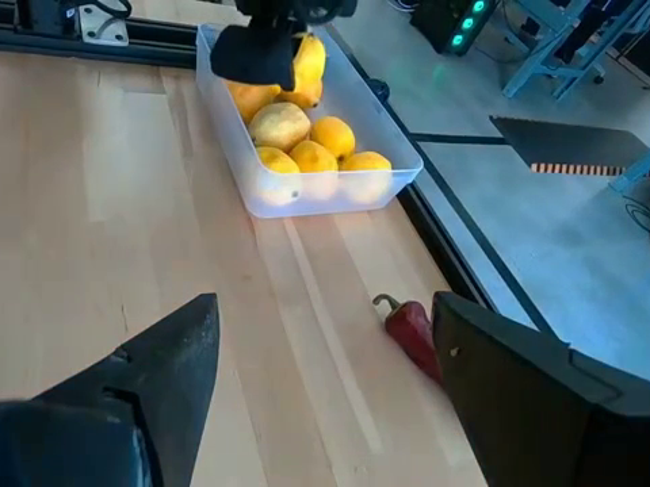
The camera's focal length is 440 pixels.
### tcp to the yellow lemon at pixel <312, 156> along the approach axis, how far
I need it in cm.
35cm or so.

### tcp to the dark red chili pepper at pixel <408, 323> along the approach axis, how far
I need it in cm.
22cm or so.

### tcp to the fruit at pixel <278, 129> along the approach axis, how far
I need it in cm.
37cm or so.

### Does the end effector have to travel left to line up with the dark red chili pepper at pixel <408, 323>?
No

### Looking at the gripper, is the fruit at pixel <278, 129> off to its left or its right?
I'd say left.

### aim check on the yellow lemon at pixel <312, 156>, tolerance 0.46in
No

